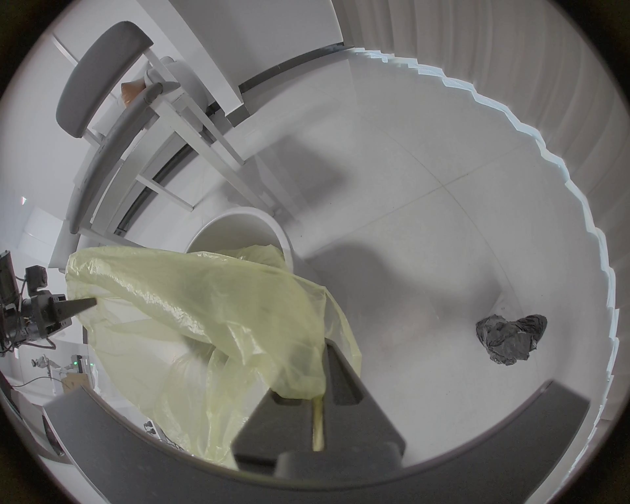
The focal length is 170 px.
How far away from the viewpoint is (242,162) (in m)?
0.669

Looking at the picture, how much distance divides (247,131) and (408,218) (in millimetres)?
944

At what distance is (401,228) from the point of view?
1.289 ft

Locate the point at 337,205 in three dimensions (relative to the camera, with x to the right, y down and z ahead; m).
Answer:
(0.063, -0.133, 0.466)

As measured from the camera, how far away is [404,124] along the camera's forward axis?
1.632 feet

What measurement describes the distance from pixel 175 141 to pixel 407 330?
1.409 metres

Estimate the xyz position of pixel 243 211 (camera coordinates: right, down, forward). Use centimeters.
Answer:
(-10.4, -6.0, 23.4)

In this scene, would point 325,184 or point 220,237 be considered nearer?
point 220,237

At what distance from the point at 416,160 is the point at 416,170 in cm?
4.2

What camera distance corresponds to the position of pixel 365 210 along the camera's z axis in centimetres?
43.6

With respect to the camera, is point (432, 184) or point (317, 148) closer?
point (432, 184)

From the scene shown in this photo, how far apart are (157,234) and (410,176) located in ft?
4.098

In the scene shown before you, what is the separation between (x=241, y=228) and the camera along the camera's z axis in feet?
0.907

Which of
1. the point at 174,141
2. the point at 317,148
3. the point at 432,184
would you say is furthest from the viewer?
the point at 174,141

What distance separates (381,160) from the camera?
1.549 ft

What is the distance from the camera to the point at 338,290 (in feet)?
1.294

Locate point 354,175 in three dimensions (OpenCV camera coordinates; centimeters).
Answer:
(11.9, -23.3, 48.2)

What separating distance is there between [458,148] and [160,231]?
1.430 metres

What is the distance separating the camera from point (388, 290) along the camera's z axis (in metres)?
0.360

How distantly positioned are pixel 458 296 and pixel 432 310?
7.2 cm

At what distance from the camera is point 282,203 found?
53.0 centimetres

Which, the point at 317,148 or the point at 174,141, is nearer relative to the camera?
the point at 317,148

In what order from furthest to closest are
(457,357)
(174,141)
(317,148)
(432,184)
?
1. (174,141)
2. (317,148)
3. (432,184)
4. (457,357)
